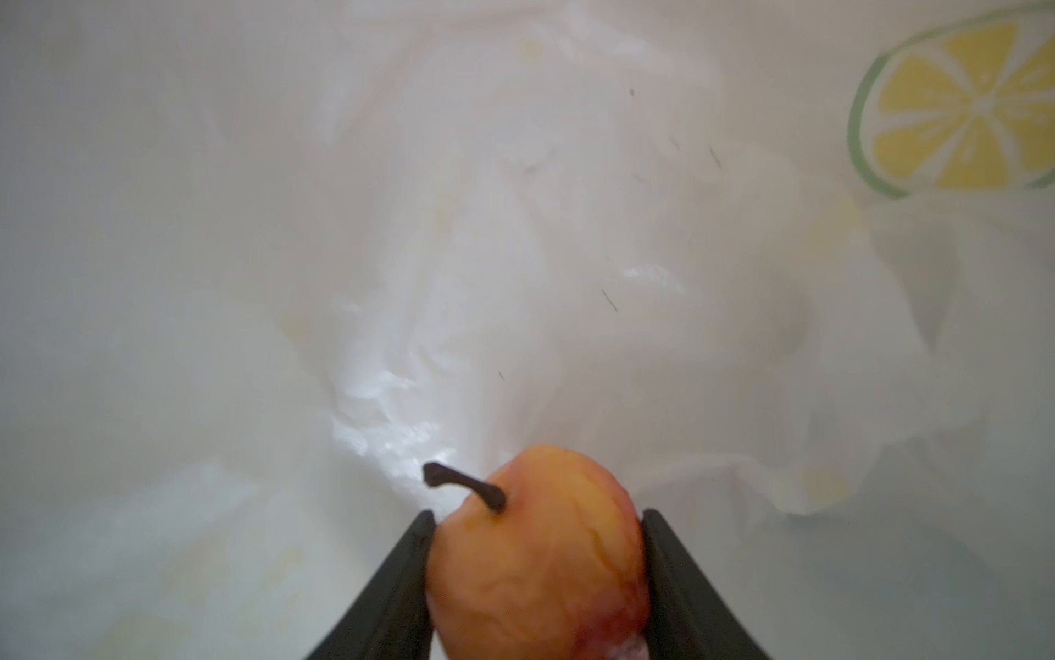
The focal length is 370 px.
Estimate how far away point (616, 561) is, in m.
0.079
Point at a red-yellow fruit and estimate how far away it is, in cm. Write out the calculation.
Location: (536, 587)
Opposite edges: (430, 552), (643, 552)
Size in pixels = 643 - 430 = 213 px
Physical size: about 4.7 cm
Depth = focal length * physical size / size in pixels = 370 * 4.7 / 213 = 8.2 cm
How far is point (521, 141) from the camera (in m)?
0.167
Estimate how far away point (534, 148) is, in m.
0.166
